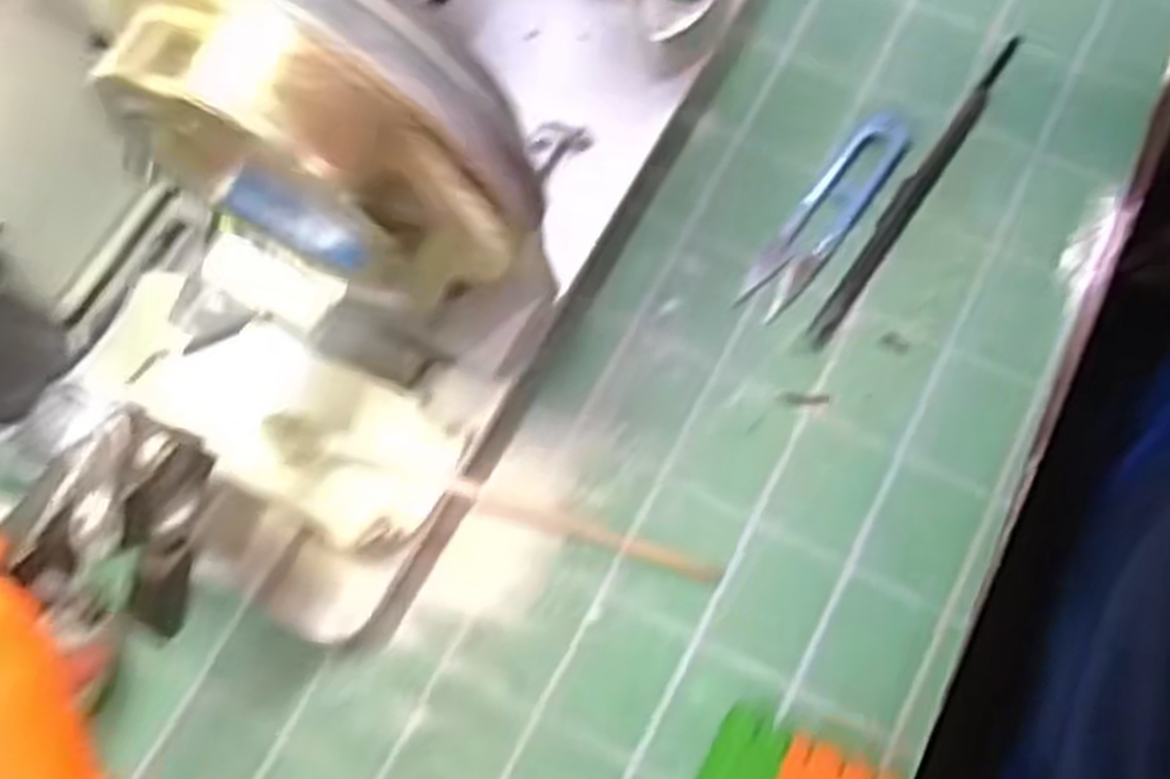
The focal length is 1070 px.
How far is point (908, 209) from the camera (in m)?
0.44
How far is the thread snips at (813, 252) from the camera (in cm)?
43.4
